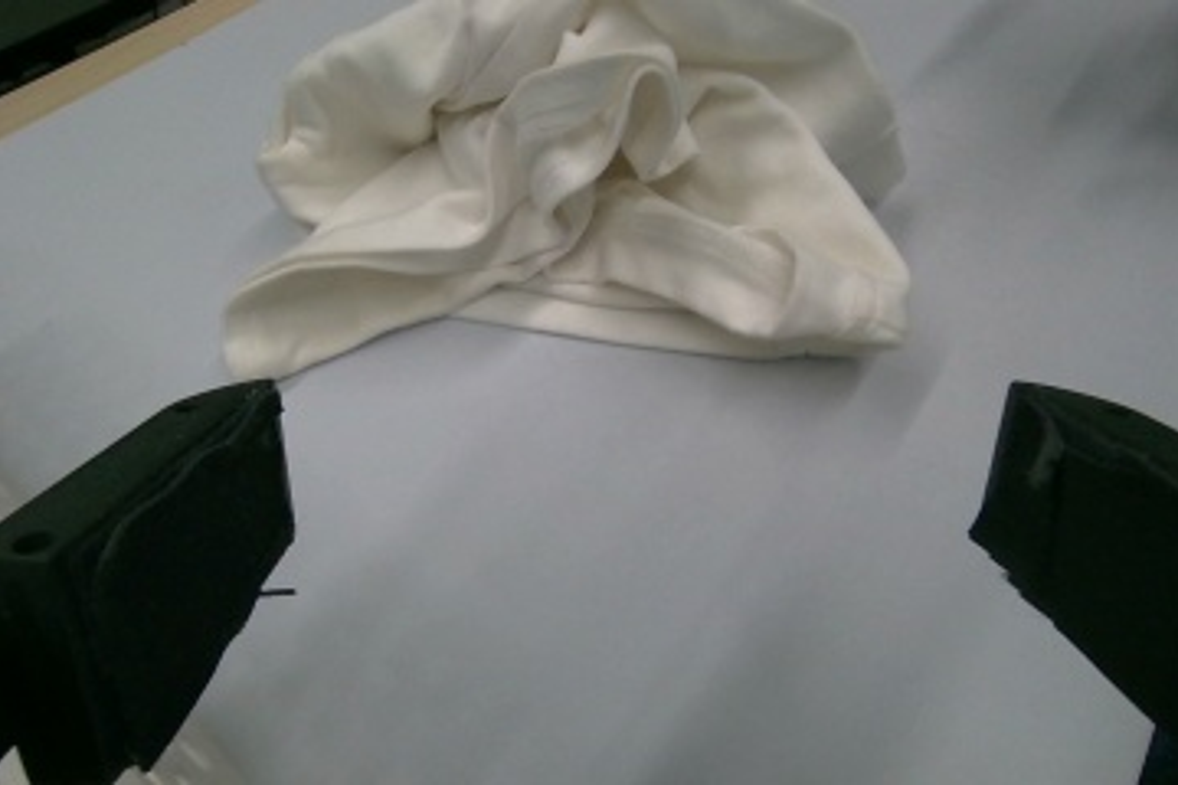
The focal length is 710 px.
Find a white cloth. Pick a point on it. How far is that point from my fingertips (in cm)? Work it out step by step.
Where the fingertips would meet: at (646, 405), depth ≈ 11.2 cm
White cloth: at (574, 168), depth ≈ 19.7 cm
Forward = object depth − fingertip depth = 19.7 − 11.2 = 8.5 cm
Right of the fingertips ≈ -1.2 cm
Down from the fingertips ≈ -6.4 cm
Total distance = √(forward² + right² + down²) = √(8.5² + (-1.2)² + (-6.4)²) = 10.7 cm
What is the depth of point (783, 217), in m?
0.219
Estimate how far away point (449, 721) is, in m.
0.167
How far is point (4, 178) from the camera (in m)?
0.328
